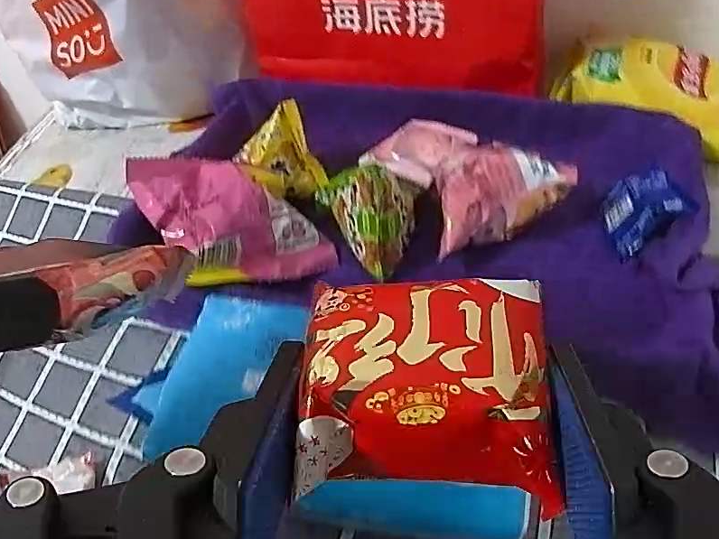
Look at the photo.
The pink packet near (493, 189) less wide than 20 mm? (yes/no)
no
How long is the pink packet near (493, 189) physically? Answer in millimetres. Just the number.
78
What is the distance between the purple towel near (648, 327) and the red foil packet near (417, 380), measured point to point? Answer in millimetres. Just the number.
209
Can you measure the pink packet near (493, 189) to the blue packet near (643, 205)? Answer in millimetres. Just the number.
90
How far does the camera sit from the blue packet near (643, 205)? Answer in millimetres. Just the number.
309
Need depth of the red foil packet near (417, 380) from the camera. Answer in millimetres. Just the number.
95
